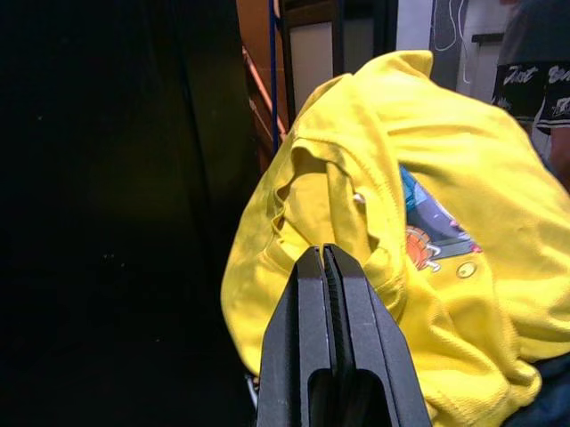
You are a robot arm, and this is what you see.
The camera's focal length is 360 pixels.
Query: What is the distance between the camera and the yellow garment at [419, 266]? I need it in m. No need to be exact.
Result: 0.22 meters
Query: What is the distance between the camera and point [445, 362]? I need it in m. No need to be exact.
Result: 0.19 meters
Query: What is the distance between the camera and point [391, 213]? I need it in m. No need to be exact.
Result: 0.23 meters
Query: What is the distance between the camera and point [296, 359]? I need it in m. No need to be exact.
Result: 0.07 meters
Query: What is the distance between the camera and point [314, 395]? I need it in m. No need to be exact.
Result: 0.07 meters
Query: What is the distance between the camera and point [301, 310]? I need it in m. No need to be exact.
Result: 0.08 meters
